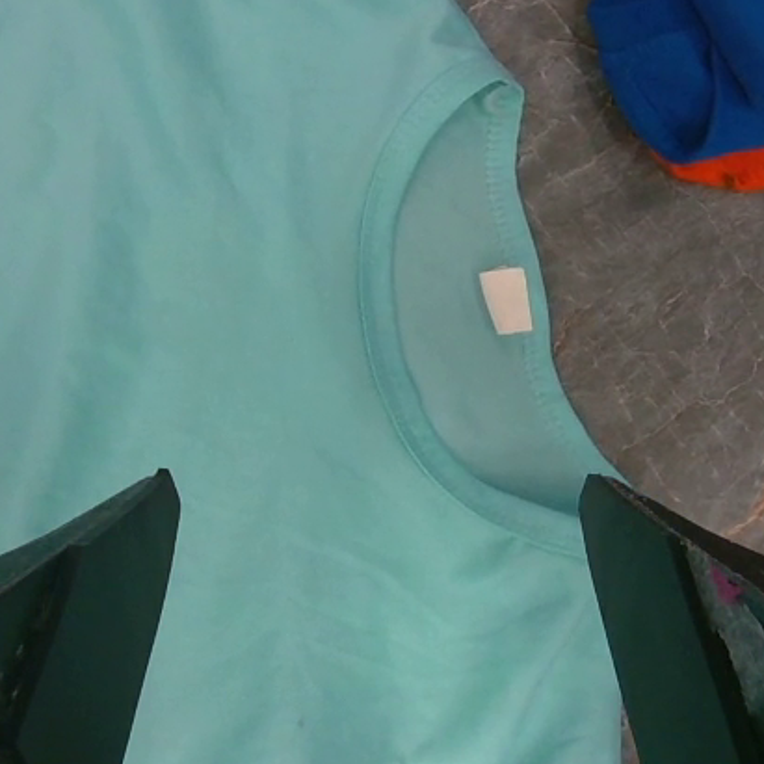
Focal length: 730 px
[request] Which side of the gripper, right or left, faces away from the white tag at (504, 287) in the camera image?
[reply] left
[request] If horizontal pixel positions are counted from the image's left edge, is the white tag at (504, 287)'s value smaller or larger than the gripper's?
[reply] larger
[request] Suppose the image were accidentally flipped top-to-bottom. On which side of centre would the teal cloth at (144, 209) then be, left or right?
[reply] left
